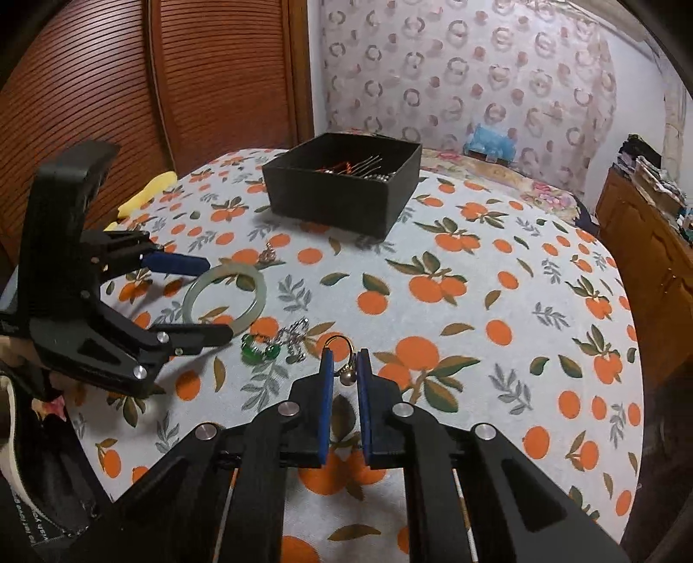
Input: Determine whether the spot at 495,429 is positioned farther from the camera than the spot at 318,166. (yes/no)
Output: No.
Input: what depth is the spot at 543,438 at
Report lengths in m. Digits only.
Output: 0.110
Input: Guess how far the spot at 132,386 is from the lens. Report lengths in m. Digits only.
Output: 0.094
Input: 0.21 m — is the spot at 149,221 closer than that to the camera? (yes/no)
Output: No.
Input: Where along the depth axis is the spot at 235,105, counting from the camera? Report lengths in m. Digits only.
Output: 0.847
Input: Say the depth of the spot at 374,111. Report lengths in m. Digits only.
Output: 1.805
